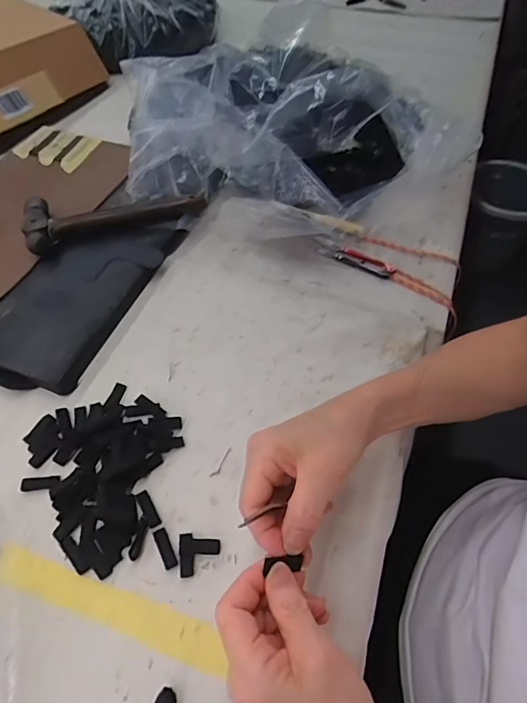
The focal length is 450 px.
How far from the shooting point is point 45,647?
295mm

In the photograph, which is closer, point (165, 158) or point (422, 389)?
point (422, 389)

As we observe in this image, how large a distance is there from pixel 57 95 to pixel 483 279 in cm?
147.2

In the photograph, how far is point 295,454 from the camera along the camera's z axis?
0.906 feet

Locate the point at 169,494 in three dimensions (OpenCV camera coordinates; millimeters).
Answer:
(-73, 111, 352)

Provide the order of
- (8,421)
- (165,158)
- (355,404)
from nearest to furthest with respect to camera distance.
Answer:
(355,404) < (8,421) < (165,158)

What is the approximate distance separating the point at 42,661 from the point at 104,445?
146mm

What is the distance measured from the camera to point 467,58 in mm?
882

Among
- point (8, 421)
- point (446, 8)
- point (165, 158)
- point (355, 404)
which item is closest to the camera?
point (355, 404)

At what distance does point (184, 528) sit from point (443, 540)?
25.9 cm

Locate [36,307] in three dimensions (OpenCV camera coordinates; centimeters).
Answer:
(-22.1, -4.2, 43.9)

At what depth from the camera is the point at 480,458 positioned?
21.90 inches

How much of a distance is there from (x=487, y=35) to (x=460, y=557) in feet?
3.105

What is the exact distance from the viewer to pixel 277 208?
0.553 m

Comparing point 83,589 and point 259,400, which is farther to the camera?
point 259,400

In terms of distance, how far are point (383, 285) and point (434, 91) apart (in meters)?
0.638

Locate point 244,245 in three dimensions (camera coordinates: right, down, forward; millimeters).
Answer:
(-22, -126, 538)

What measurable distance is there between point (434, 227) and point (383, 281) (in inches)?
4.93

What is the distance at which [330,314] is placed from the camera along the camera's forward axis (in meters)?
0.457

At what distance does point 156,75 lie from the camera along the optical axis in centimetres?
56.5

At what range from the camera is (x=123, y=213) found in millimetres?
501

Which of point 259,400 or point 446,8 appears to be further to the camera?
point 446,8

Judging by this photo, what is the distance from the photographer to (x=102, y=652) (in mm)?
296
